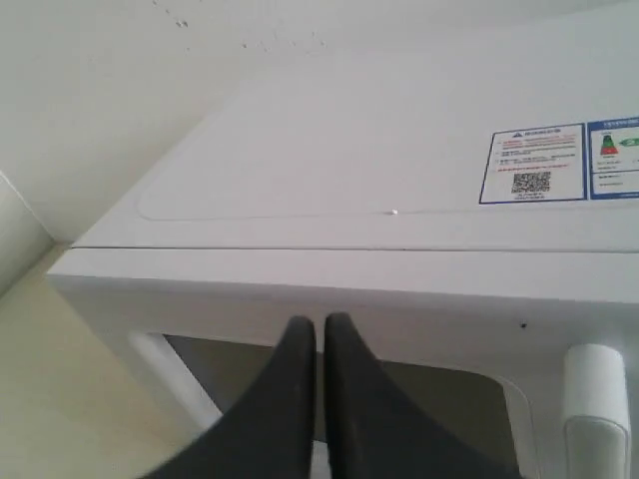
<question>What's the depth to the sticker located at (x=531, y=163)? Use meters.</question>
<answer>About 0.249 meters.</answer>
<question>At what distance from the camera does the surface at (x=507, y=424) appear? Use meters.</question>
<answer>Roughly 0.252 meters.</answer>
<question>Distance from the surface at (x=111, y=319) to the sticker located at (x=531, y=163)? Use meters.</question>
<answer>Somewhere around 0.276 meters.</answer>
<question>how far away is the surface at (x=187, y=156) from the camera in this shot
Use meters.</question>
<answer>That's 0.419 meters.</answer>
